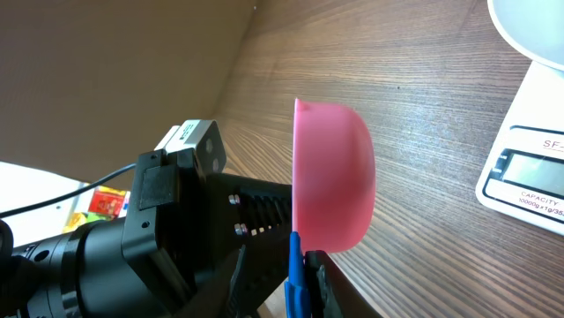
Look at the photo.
(1) Does the extended centerline of the gripper come within 0.01 metres of the pink scoop at (333, 168)? Yes or no?
Solution: No.
